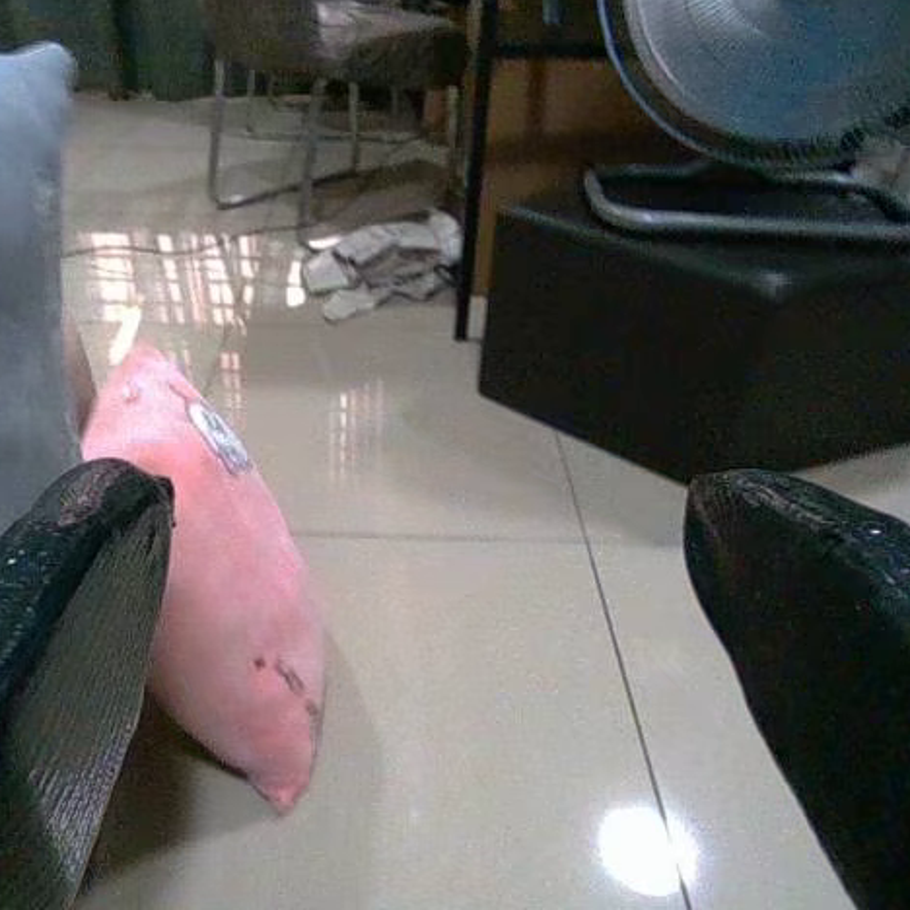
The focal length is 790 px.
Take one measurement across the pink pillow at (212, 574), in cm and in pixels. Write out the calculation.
True size ~ 42.2 cm
Endpoints: (147, 345), (281, 811)
Apparent size = sqrt((281 - 147)**2 + (811 - 345)**2) = 485 px
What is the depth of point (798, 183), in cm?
105.1
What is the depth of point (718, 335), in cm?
90.5
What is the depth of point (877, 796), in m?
0.07
